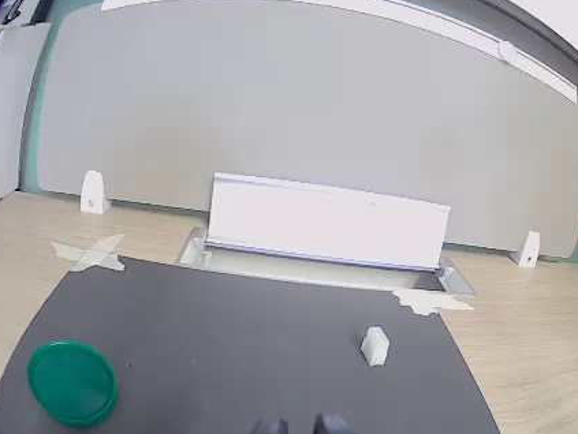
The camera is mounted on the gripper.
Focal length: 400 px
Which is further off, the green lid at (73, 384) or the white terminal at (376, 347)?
white terminal
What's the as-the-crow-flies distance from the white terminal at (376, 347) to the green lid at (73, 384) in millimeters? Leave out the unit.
241
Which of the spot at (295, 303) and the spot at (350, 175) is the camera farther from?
spot at (350, 175)
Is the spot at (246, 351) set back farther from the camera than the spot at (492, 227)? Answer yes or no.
no
